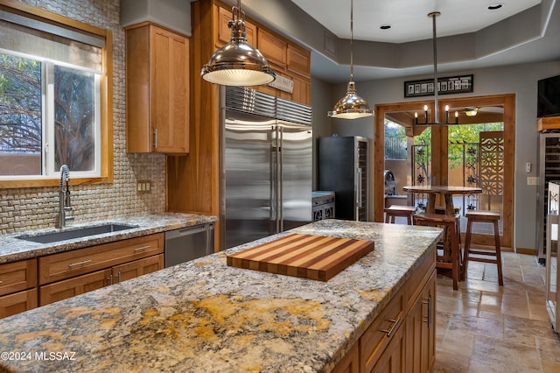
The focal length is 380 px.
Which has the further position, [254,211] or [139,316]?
[254,211]

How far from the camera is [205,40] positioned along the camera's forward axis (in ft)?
10.9

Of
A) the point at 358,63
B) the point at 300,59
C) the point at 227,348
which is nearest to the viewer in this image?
the point at 227,348

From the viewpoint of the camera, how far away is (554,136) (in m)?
5.00

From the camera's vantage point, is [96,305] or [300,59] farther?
[300,59]

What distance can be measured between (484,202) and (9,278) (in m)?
6.04

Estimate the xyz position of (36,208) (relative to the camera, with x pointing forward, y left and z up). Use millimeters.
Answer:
(2699, 1730, -158)

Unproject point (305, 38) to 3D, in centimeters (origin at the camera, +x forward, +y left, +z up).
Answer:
(452, -31, 176)

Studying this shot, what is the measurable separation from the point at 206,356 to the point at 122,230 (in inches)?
85.1

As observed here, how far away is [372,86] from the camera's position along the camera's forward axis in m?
6.56

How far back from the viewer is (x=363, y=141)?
6102mm

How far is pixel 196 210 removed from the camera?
3.44 meters

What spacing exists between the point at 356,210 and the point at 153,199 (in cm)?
326

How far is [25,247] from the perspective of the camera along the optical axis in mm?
2102

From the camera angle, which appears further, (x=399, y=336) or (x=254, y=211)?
(x=254, y=211)

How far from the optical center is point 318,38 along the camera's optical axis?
15.9 feet

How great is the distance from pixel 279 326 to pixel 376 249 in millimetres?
1069

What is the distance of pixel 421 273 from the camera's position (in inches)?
77.0

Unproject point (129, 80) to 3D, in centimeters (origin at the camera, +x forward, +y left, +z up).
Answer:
(327, 130, 91)

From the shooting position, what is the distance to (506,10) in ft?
14.7

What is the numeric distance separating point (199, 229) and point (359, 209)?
11.4 feet

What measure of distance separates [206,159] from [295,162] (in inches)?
50.5

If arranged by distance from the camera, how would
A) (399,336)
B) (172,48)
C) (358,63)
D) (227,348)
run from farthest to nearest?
(358,63)
(172,48)
(399,336)
(227,348)
